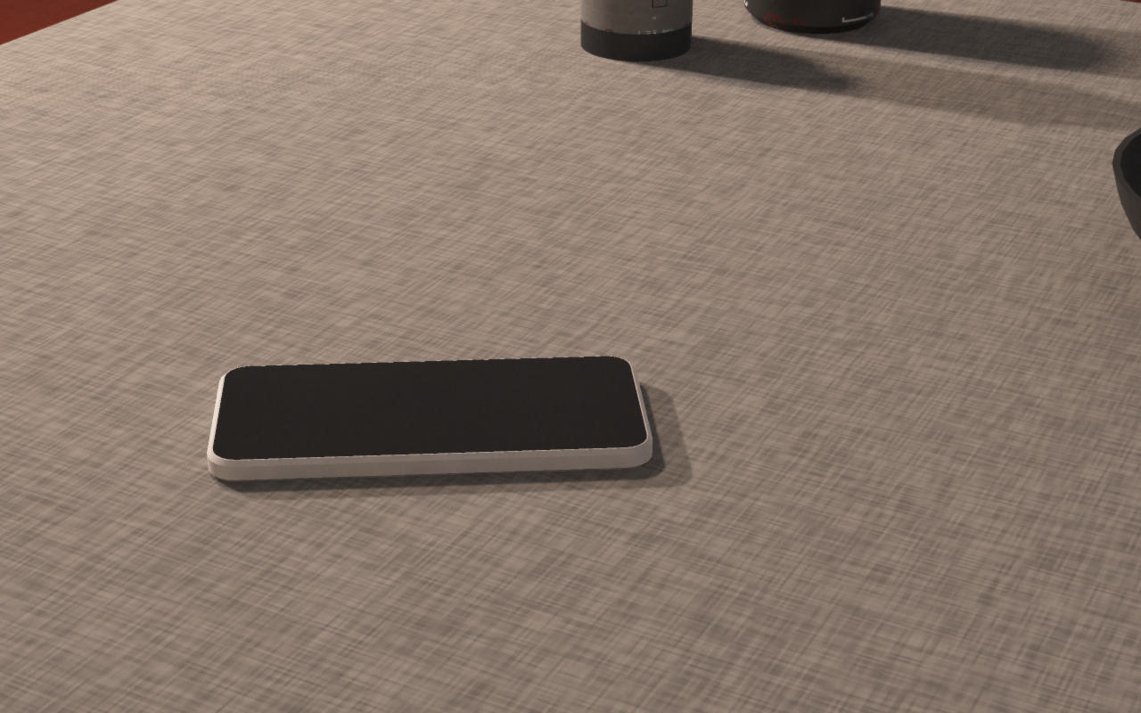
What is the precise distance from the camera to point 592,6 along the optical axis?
1.031 metres

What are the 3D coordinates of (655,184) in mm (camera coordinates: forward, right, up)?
(875, 38, 77)

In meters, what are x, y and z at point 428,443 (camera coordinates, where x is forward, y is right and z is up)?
(0.642, -0.047, -0.029)

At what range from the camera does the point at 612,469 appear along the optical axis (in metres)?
0.644

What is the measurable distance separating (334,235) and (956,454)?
0.961ft

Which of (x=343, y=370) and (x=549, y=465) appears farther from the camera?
(x=343, y=370)

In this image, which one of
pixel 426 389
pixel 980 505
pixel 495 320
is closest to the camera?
pixel 980 505

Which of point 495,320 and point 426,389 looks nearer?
point 426,389

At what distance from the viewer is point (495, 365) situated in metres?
0.694

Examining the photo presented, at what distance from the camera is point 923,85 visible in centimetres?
100.2

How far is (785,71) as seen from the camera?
101.9 cm

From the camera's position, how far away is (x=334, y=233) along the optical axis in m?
0.821

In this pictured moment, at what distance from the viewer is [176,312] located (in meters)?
0.750

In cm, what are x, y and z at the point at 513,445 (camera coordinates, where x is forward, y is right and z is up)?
(64.2, -1.9, -2.9)

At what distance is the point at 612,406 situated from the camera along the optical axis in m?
0.667

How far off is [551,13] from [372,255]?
13.84 inches

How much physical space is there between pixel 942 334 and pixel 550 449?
0.596 ft

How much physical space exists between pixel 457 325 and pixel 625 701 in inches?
9.55

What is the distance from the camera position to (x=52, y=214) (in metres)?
0.837

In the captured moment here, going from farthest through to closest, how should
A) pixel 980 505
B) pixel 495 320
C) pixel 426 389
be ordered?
pixel 495 320 > pixel 426 389 > pixel 980 505

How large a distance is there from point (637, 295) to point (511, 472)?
148mm

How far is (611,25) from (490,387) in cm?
39.7

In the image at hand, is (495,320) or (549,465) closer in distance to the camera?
(549,465)
